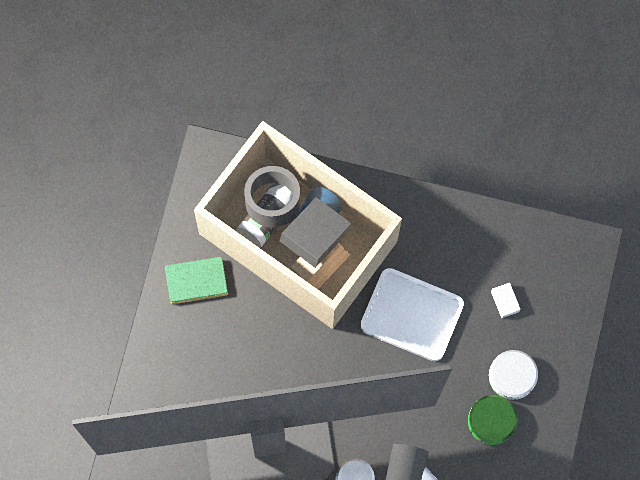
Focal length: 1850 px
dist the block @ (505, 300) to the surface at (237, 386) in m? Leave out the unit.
0.50
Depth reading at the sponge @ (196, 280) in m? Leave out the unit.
3.33
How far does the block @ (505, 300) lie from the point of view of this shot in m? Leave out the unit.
3.33
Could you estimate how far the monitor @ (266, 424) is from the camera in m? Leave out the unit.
3.01
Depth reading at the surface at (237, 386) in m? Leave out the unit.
3.31
